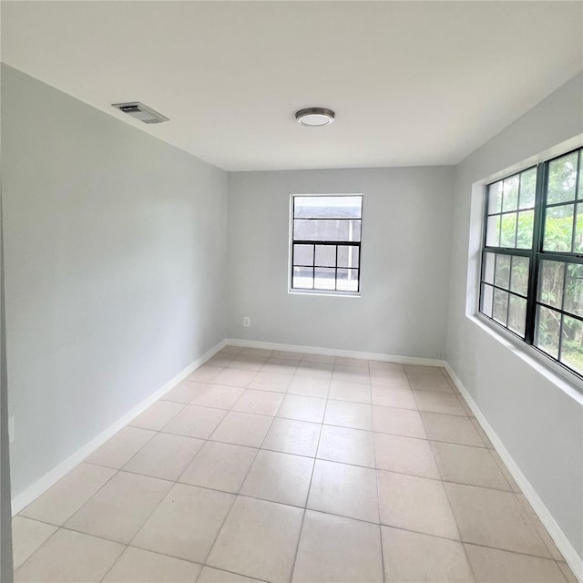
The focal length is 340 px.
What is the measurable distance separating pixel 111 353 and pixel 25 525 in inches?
41.7

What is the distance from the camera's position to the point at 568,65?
62.5 inches

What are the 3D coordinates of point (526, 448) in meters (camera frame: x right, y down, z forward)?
(1.41, 0.94, 2.01)

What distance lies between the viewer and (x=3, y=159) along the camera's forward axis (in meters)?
1.70

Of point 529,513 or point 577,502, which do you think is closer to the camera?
point 577,502

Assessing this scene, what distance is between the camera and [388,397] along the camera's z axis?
3.23 m

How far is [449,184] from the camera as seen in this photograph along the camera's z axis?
3.78 metres

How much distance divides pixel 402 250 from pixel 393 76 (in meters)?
2.48

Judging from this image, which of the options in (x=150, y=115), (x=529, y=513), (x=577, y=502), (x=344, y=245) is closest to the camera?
(x=577, y=502)

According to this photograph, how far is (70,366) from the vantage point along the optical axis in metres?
2.14

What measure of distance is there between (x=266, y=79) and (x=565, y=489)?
2544mm

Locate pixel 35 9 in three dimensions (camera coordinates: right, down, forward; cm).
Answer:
(-96, -106, 127)

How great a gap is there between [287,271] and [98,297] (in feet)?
7.90

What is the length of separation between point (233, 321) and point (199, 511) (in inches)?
114

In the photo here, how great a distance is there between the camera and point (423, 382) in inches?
142

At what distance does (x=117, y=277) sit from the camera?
250 cm

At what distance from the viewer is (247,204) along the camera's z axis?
4359 mm

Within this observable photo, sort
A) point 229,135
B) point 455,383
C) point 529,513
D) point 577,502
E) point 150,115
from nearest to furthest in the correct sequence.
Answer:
point 577,502 → point 529,513 → point 150,115 → point 229,135 → point 455,383

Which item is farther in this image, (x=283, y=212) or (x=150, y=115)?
(x=283, y=212)

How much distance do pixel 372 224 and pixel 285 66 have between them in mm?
2606

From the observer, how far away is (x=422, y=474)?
2168mm

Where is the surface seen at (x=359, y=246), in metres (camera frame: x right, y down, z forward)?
(0.84, -0.56, 4.16)

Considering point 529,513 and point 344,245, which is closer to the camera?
point 529,513
